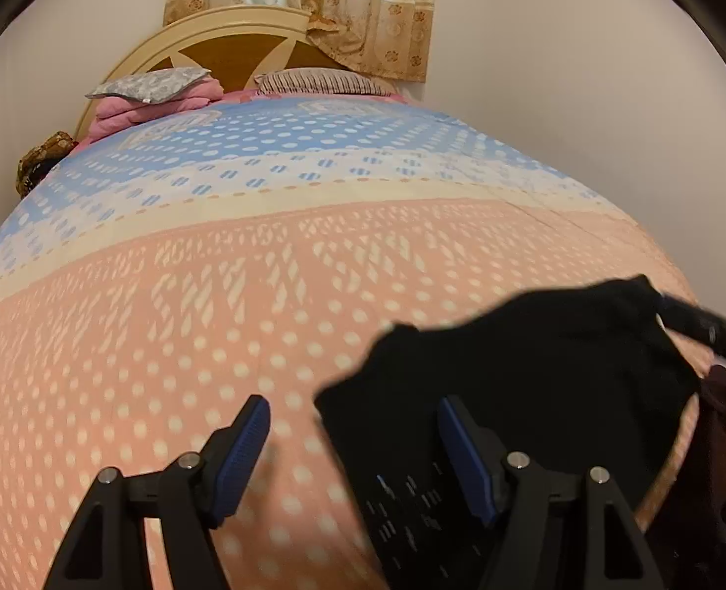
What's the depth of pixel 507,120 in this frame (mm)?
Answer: 1719 millimetres
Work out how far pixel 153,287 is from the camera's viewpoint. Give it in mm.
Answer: 243 millimetres
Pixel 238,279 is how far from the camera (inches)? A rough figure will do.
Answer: 10 inches
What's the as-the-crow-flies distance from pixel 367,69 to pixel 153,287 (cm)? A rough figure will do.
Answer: 183 centimetres
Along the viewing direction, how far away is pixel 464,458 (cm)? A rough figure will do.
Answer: 9 centimetres
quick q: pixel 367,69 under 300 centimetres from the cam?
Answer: yes
